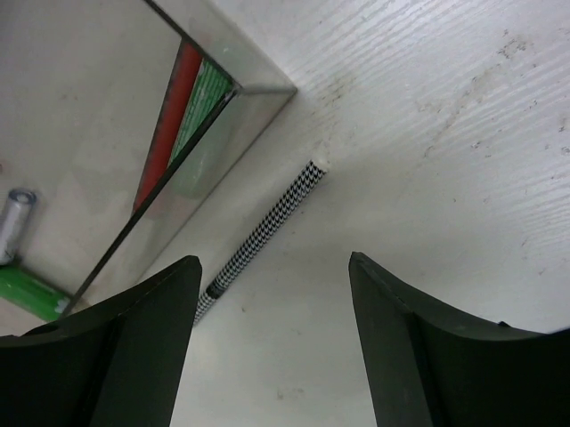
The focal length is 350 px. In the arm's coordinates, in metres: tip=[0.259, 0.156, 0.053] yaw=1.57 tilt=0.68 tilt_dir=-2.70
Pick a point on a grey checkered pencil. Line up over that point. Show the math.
Grey checkered pencil: pixel (263, 229)
Where the gripper would land: (295, 239)
Error right in the image ≈ -0.015 m
Error up in the image ≈ 0.005 m
Image right, in the arm's axes = (cos(yaw), sin(yaw)) = (cos(1.57), sin(1.57)) = (0.001, 1.000)
Image up, in the arm's axes = (-sin(yaw), cos(yaw)) = (-1.000, 0.001)
Move = error right × image right + error up × image up = -0.015 × (0.001, 1.000) + 0.005 × (-1.000, 0.001) = (-0.005, -0.015) m
Goal = tip + move = (0.259, 0.156) + (-0.005, -0.015) = (0.254, 0.141) m
Length of the move = √((-0.005)² + (-0.015)²) = 0.016 m
Lined up before moving (within 0.02 m)? 0.016 < 0.02, so yes
